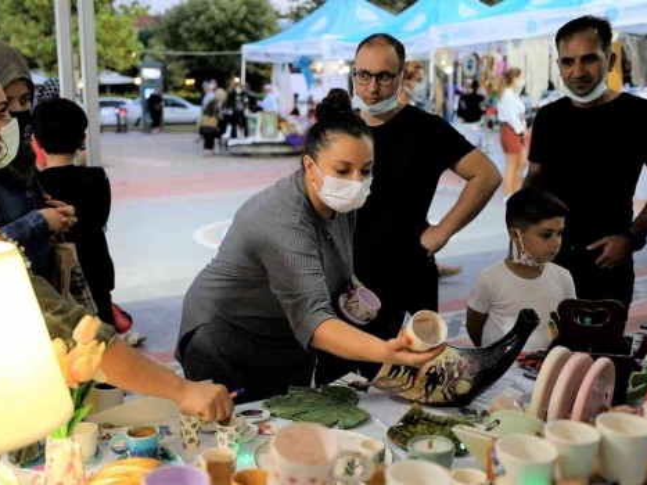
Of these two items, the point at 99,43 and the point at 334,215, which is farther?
the point at 99,43

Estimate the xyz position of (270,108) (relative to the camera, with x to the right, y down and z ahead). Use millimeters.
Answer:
(-1093, -2775, 17072)

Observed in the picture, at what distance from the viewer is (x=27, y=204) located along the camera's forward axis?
91.0 inches

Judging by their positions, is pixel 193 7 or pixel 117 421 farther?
pixel 193 7

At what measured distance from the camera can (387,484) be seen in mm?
1108

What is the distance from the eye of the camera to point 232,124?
57.5 feet

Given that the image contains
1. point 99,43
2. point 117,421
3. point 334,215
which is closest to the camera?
point 117,421

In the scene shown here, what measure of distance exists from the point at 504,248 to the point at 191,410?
5.79 metres

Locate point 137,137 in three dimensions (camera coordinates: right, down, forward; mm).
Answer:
(-4765, -2685, 21030)

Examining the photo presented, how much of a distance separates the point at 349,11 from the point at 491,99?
2.74 metres

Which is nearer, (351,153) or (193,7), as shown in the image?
(351,153)

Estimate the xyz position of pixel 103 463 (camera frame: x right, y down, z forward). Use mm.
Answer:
(-429, 430, 1594)

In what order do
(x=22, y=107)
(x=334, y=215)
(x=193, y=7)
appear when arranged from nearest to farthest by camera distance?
(x=334, y=215) < (x=22, y=107) < (x=193, y=7)

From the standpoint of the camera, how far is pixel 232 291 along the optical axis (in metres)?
2.14

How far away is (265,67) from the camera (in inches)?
1230

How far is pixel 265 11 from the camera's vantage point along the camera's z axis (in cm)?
3429

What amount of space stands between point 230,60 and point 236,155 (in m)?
19.8

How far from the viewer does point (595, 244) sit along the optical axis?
281cm

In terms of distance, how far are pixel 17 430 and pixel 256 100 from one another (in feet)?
67.3

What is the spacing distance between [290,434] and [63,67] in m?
3.53

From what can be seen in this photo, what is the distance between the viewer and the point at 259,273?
82.6 inches

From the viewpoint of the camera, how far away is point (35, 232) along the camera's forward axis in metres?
2.19

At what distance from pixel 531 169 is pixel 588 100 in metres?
0.33
